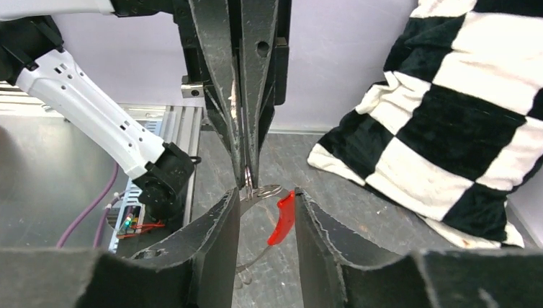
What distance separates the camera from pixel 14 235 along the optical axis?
0.508 meters

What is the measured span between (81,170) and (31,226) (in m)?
0.136

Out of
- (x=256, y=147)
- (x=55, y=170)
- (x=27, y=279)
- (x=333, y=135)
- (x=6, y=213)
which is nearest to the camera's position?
(x=27, y=279)

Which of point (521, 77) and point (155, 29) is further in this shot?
point (155, 29)

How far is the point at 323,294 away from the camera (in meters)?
0.073

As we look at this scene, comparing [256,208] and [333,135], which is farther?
[333,135]

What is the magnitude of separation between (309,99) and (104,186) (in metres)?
0.509

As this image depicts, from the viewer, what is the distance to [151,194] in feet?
1.549

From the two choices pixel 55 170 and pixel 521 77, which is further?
pixel 55 170

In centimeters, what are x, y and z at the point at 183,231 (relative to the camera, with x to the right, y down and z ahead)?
(-2.7, 2.4, 9.5)

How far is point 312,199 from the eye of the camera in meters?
0.643

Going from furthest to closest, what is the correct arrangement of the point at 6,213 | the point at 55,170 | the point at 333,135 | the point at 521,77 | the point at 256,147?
the point at 333,135 > the point at 55,170 > the point at 6,213 > the point at 521,77 > the point at 256,147

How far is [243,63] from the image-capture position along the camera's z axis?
179 mm

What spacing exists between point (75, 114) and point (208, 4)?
0.337 metres

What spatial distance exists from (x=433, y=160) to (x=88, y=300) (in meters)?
0.622

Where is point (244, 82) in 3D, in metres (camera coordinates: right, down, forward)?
(-0.016, -0.041, 0.180)

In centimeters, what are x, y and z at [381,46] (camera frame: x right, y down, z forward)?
(25.0, -24.4, 71.2)

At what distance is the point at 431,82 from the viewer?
55.9 centimetres

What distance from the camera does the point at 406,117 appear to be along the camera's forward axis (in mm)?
596

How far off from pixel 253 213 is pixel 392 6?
1.687ft

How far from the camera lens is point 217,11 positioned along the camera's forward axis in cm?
17.1

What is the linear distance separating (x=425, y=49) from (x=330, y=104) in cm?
28.0

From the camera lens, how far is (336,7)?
0.648 m
